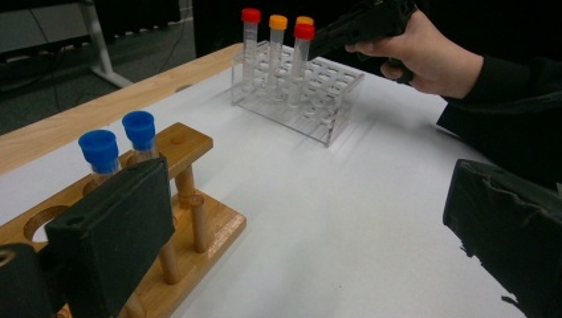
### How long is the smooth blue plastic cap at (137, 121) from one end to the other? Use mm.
21 millimetres

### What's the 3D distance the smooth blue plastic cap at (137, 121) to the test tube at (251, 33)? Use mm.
234 millimetres

